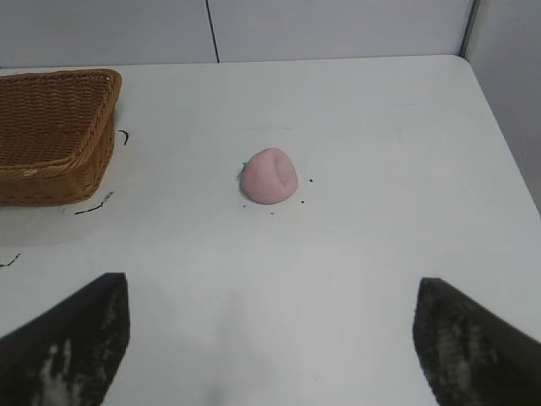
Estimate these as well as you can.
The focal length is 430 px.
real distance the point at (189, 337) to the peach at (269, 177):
18.2 cm
